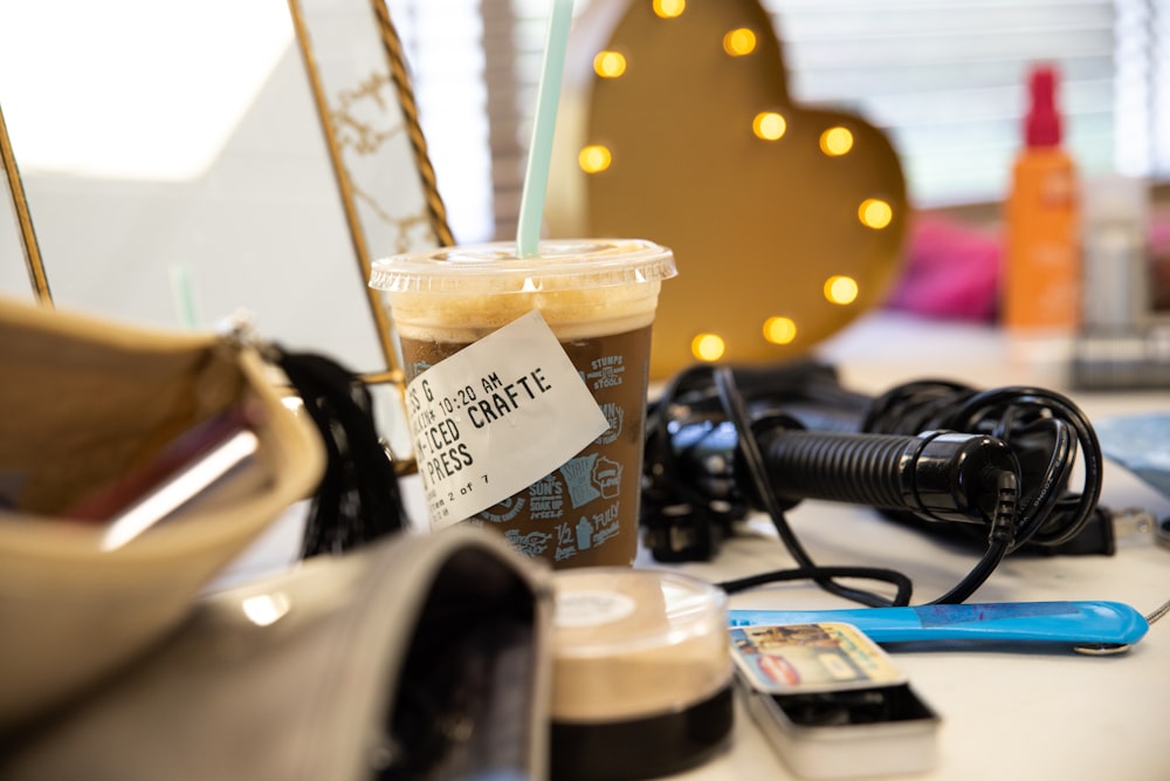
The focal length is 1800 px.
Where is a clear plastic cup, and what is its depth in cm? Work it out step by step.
Location: (597, 351)
Opposite edges: (499, 244), (587, 564)
Span in pixels = √((587 − 499)² + (564 − 244)²) = 332 px
Real span ≈ 11.4 cm
Depth = focal length × real span ÷ span in pixels = 1800 × 11.4 ÷ 332 = 61.8 cm
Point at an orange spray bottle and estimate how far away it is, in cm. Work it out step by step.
Location: (1041, 223)
Opposite edges: (1041, 330), (1044, 66)
Span in pixels = √((1044 − 1041)² + (330 − 66)²) = 264 px
Real span ≈ 17.1 cm
Depth = focal length × real span ÷ span in pixels = 1800 × 17.1 ÷ 264 = 116.6 cm
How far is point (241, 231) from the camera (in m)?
0.788
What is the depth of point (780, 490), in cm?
68.2
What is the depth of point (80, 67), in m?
0.746
